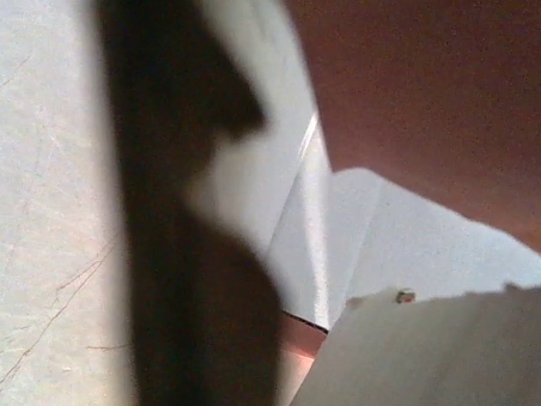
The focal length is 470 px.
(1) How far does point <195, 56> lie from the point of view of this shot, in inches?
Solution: 5.8
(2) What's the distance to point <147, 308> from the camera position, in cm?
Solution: 12.6
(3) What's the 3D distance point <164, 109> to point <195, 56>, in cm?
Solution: 2.1
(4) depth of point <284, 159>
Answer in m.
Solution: 0.146
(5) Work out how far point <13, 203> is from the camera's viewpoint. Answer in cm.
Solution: 12.4
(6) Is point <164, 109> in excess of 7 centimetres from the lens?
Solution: yes
